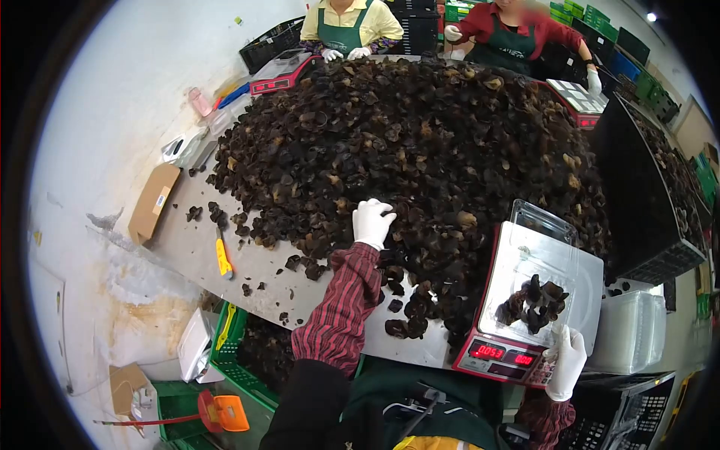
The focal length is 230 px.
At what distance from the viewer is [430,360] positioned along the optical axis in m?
0.427

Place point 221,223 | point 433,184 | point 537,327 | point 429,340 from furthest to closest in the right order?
point 221,223
point 433,184
point 429,340
point 537,327

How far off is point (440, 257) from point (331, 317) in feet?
0.861

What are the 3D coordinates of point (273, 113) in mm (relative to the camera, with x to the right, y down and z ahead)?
(-321, -372, 568)

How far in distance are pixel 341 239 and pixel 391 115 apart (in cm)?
33.6

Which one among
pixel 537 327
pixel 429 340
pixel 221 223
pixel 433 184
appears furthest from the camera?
pixel 221 223

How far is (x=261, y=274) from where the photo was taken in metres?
0.542

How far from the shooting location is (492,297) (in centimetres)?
36.5

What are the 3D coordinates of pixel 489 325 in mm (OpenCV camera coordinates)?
(188, 153, 345)

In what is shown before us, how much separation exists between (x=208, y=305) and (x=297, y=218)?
5.025ft

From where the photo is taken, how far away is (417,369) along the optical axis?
447 millimetres

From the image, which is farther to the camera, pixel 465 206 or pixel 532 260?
pixel 465 206

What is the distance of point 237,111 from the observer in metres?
0.882

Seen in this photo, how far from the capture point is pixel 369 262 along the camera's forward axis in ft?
1.322

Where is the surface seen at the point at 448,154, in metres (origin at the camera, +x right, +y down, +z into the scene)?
(0.164, -0.199, 0.514)

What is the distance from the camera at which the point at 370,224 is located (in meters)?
0.447

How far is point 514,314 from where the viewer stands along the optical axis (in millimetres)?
332

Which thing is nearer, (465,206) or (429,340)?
(429,340)

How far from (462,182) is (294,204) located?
433mm

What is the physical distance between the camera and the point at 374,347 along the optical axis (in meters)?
0.456

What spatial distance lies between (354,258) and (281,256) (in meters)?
0.263

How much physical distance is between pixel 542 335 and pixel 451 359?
19.8 centimetres

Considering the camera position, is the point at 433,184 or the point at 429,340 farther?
the point at 433,184
